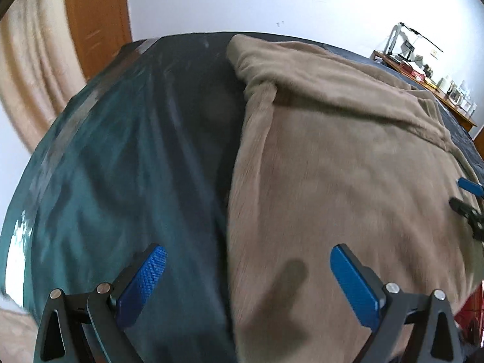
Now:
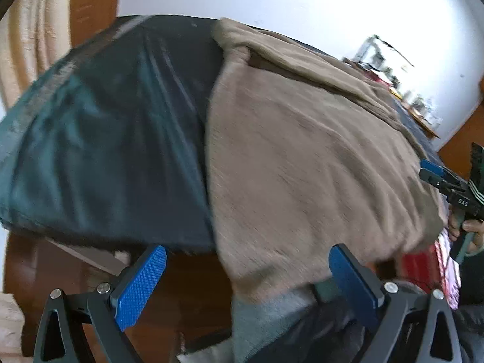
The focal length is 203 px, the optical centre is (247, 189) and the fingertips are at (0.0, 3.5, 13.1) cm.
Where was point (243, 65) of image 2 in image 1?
[269, 114]
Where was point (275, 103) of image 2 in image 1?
[315, 174]
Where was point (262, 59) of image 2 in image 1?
[294, 95]
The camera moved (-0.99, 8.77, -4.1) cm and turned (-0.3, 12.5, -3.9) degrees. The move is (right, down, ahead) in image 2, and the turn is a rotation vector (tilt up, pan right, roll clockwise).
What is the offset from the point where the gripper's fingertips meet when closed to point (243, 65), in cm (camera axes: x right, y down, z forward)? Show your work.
In image 1: (269, 114)
Lens distortion: too large to triangulate
Estimated depth ≈ 23.9 cm
Right of the camera ≈ -0.5 cm
Down from the camera ≈ -16.9 cm
Offset = (right, down, depth) - fingertips = (-0.5, -16.9, 23.9) - (0.0, 3.5, 13.1) = (-0.5, -20.4, 10.8) cm
Between the fingers? no
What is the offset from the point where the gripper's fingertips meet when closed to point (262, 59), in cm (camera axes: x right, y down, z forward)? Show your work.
In image 1: (294, 95)
Lens distortion: too large to triangulate
Estimated depth ≈ 25.6 cm
Right of the camera ≈ 2.3 cm
Down from the camera ≈ -19.3 cm
Offset = (right, down, depth) - fingertips = (2.3, -19.3, 25.6) - (0.0, 3.5, 13.1) = (2.3, -22.8, 12.5) cm
Between the fingers? no
